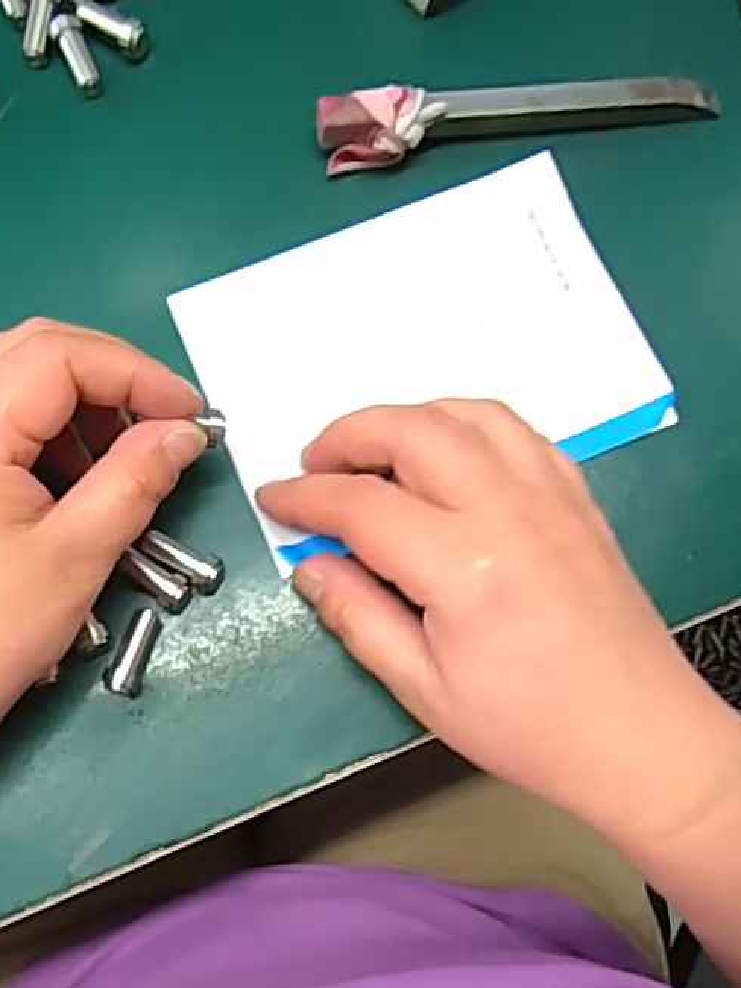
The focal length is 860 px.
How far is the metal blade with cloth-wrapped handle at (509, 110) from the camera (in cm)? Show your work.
Opposite edges: (317, 139), (697, 81)
Real size ~ 13.1 cm
Size in the image = sqrt((697 - 317)**2 + (139 - 81)**2) = 384 px
Depth = focal length * real size / size in the image = 860 * 13.1 / 384 = 29.3 cm
